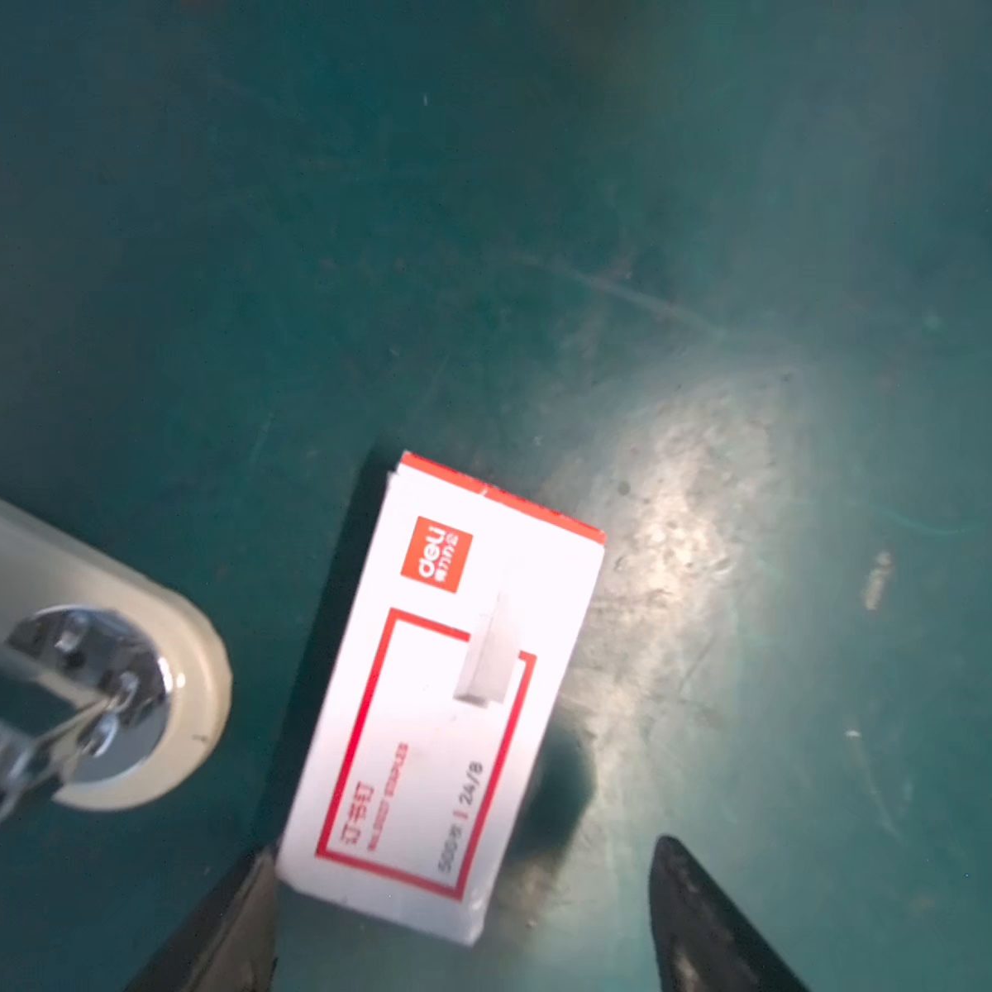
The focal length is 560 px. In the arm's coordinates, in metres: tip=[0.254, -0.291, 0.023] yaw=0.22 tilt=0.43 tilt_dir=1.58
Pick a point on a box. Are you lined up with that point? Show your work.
Box: at (480, 573)
Going straight down, the gripper lands at: (457, 844)
Offset right in the picture ≈ 0.004 m
Offset up in the picture ≈ 0.043 m
Picture right, in the arm's axes = (cos(yaw), sin(yaw)) = (cos(0.22), sin(0.22)) = (0.976, 0.218)
Picture up, in the arm's axes = (-sin(yaw), cos(yaw)) = (-0.218, 0.976)
Move = offset right × picture right + offset up × picture up = 0.004 × (0.976, 0.218) + 0.043 × (-0.218, 0.976) = (-0.005, 0.043) m
Goal = tip + move = (0.254, -0.291) + (-0.005, 0.043) = (0.249, -0.248) m
Length of the move = √((-0.005)² + 0.043²) = 0.043 m
Lined up (within 0.02 m)? 0.043 ≥ 0.02, so no
